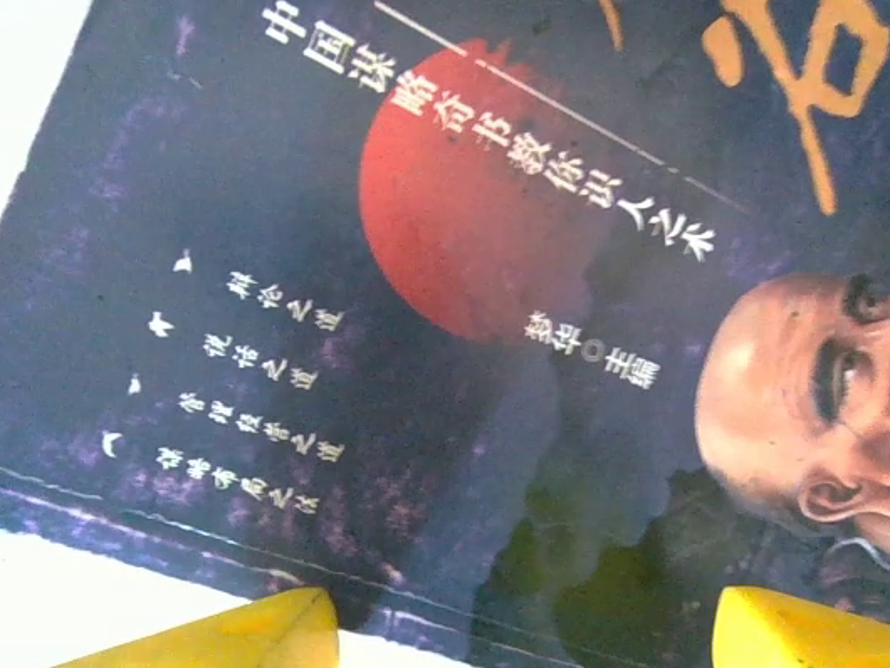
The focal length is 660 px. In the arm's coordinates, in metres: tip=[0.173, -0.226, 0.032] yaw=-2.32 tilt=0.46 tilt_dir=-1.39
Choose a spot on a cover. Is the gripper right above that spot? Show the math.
Cover: at (524, 313)
Where the gripper would land: (507, 595)
Offset right in the image ≈ 0.002 m
Offset up in the image ≈ 0.043 m
Image right, in the arm's axes = (cos(yaw), sin(yaw)) = (cos(-2.32), sin(-2.32)) = (-0.681, -0.732)
Image up, in the arm's axes = (-sin(yaw), cos(yaw)) = (0.732, -0.681)
Move = offset right × image right + offset up × image up = 0.002 × (-0.681, -0.732) + 0.043 × (0.732, -0.681) = (0.030, -0.031) m
New position = tip + move = (0.173, -0.226) + (0.030, -0.031) = (0.203, -0.257) m
Distance to move = √(0.030² + (-0.031)²) = 0.043 m
Lined up (within 0.02 m)? 0.043 ≥ 0.02, so no
